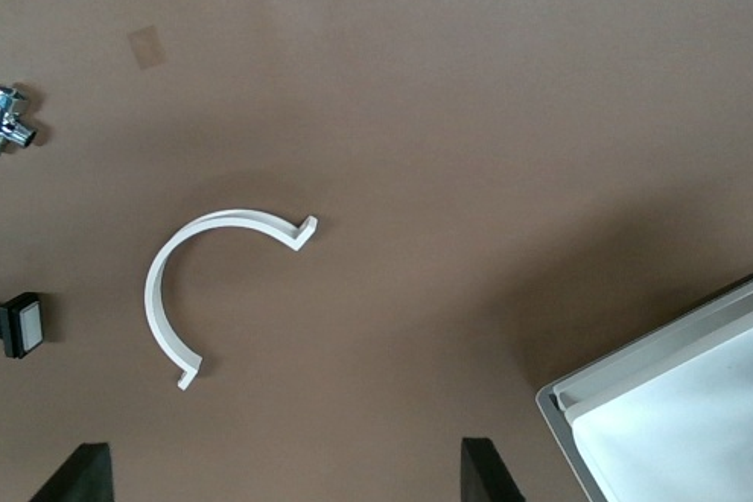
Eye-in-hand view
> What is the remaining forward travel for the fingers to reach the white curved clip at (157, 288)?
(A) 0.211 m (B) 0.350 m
(B)
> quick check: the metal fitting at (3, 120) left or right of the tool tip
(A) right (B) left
(B)
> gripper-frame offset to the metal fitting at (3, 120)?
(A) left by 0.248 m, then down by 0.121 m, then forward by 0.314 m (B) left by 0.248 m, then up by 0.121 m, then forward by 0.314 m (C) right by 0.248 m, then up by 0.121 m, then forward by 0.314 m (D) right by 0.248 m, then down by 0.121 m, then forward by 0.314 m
(B)
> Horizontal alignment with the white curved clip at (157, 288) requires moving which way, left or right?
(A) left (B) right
(A)
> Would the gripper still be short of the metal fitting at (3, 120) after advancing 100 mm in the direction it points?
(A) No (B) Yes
(B)
